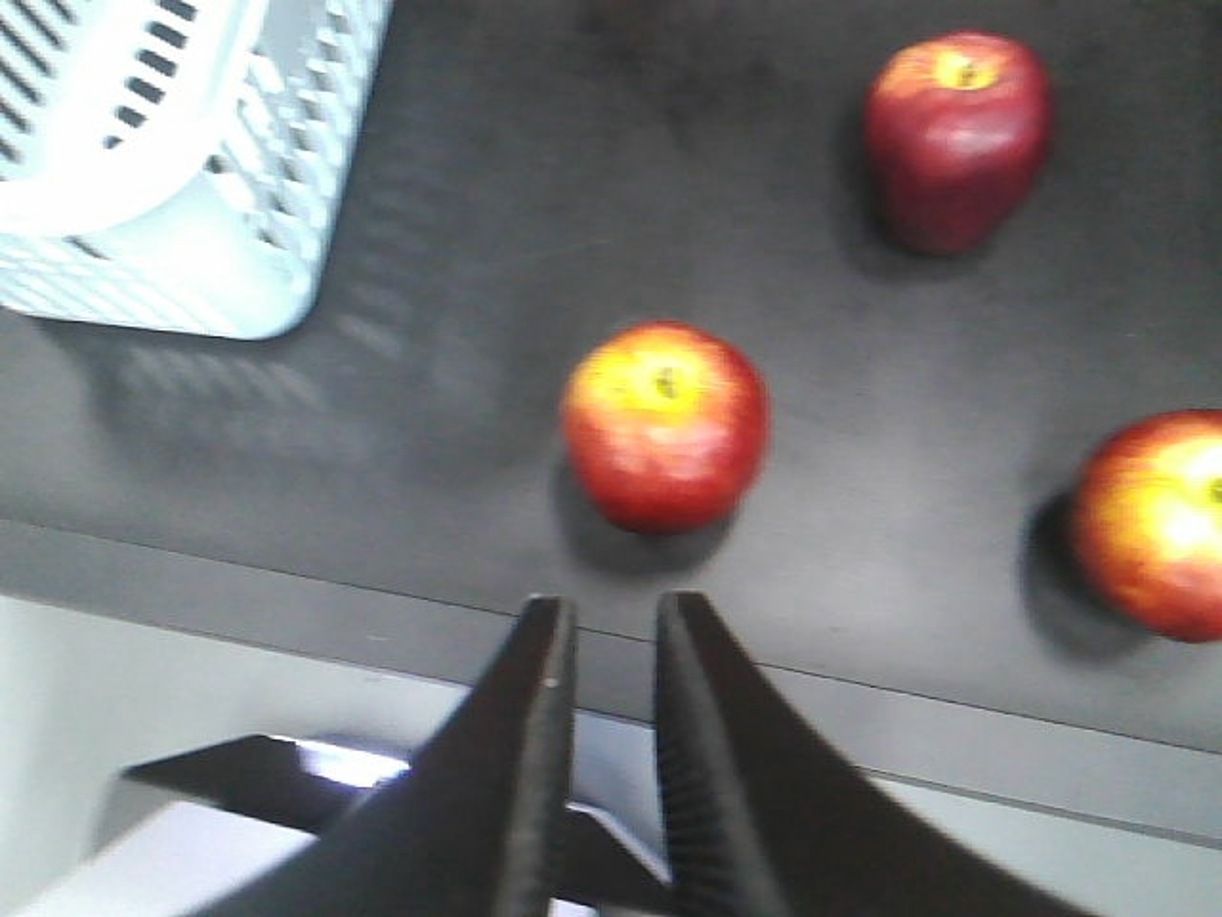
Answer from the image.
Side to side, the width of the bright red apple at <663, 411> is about 7.5 centimeters.
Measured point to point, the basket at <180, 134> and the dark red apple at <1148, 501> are 33.6 centimeters apart.
